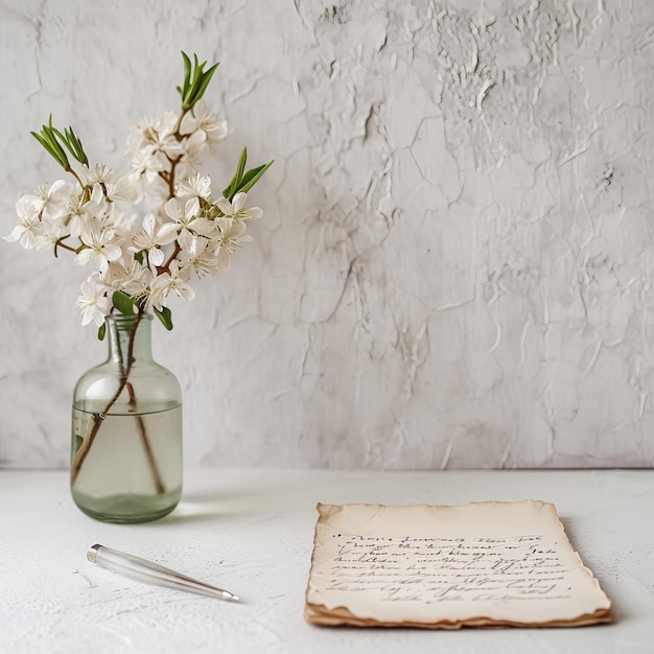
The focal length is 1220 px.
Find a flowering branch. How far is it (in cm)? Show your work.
Location: (161, 231)
Opposite edges: (73, 482), (195, 55)
Span in the image = sqrt((195 - 73)^2 + (482 - 55)^2) = 444 px
Actual span ≈ 33.8 cm
Depth = focal length * actual span / span in the image = 1220 * 33.8 / 444 = 92.9 cm
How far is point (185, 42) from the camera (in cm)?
101.5
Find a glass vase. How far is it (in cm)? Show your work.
Location: (126, 430)
Opposite edges: (124, 520), (131, 316)
Span in the image = sqrt((131 - 124)^2 + (520 - 316)^2) = 204 px
Actual span ≈ 15.8 cm
Depth = focal length * actual span / span in the image = 1220 * 15.8 / 204 = 94.5 cm
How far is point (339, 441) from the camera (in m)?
1.058
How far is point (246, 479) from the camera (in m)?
1.039
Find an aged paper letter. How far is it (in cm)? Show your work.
Location: (449, 567)
Opposite edges: (311, 561), (591, 574)
Span in the image = sqrt((591 - 311)^2 + (574 - 561)^2) = 280 px
Actual span ≈ 19.2 cm
Depth = focal length * actual span / span in the image = 1220 * 19.2 / 280 = 83.7 cm
